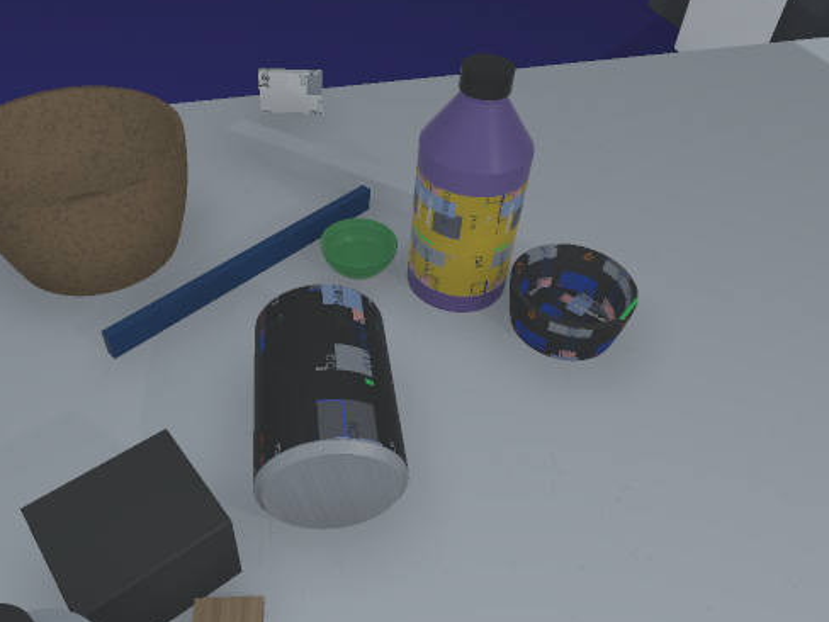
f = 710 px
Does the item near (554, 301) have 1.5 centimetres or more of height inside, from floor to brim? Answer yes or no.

yes

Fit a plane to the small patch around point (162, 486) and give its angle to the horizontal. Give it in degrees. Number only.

0

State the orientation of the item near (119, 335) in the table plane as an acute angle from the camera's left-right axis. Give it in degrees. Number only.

48

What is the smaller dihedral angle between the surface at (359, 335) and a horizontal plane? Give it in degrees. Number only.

31

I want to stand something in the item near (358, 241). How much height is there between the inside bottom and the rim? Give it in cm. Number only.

1.5

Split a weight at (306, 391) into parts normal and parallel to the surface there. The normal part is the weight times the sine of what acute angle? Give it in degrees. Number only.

75

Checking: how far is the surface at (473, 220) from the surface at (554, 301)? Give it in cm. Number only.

10.0

